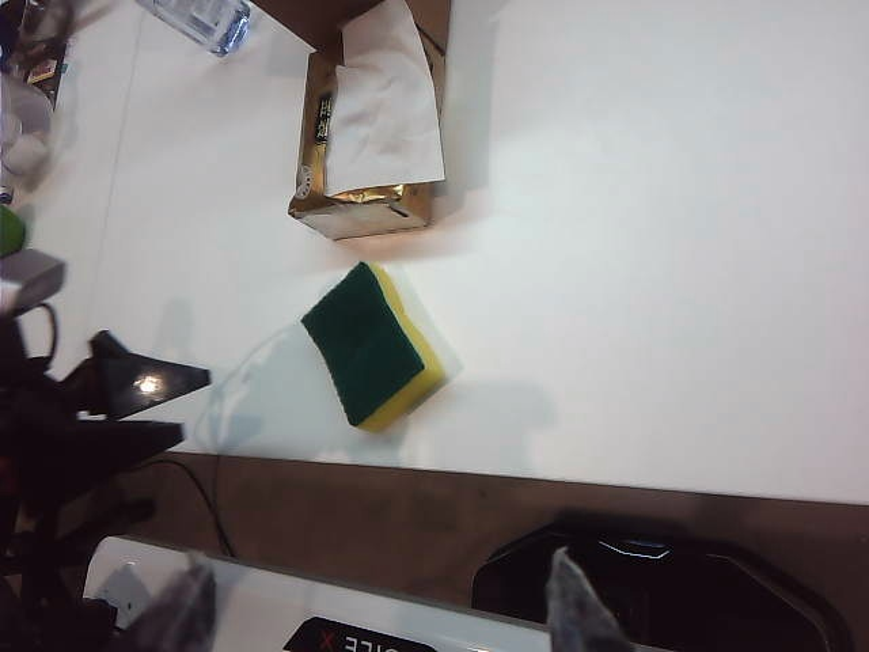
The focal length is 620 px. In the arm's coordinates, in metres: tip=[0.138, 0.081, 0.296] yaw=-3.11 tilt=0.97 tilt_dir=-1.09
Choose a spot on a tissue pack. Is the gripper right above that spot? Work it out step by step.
Tissue pack: at (368, 151)
Spot straight below the gripper: (808, 517)
Error right in the image ~ -0.190 m
Error up in the image ~ 0.243 m
Image right, in the arm's axes = (cos(yaw), sin(yaw)) = (cos(-3.11), sin(-3.11)) = (-1.000, -0.032)
Image up, in the arm's axes = (-sin(yaw), cos(yaw)) = (0.032, -1.000)
Move = error right * image right + error up * image up = -0.190 * (-1.000, -0.032) + 0.243 * (0.032, -1.000) = (0.198, -0.237) m
New position = tip + move = (0.138, 0.081) + (0.198, -0.237) = (0.336, -0.156) m
Distance to move = sqrt(0.198**2 + (-0.237)**2) = 0.309 m
Lined up (within 0.02 m)? 0.309 >= 0.02, so no
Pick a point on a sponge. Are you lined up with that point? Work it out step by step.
Sponge: at (370, 347)
Spot straight below the gripper: (808, 517)
Error right in the image ~ -0.209 m
Error up in the image ~ 0.113 m
Image right, in the arm's axes = (cos(yaw), sin(yaw)) = (cos(-3.11), sin(-3.11)) = (-1.000, -0.032)
Image up, in the arm's axes = (-sin(yaw), cos(yaw)) = (0.032, -1.000)
Move = error right * image right + error up * image up = -0.209 * (-1.000, -0.032) + 0.113 * (0.032, -1.000) = (0.213, -0.106) m
New position = tip + move = (0.138, 0.081) + (0.213, -0.106) = (0.351, -0.025) m
Distance to move = sqrt(0.213**2 + (-0.106)**2) = 0.238 m
Lined up (within 0.02 m)? 0.238 >= 0.02, so no
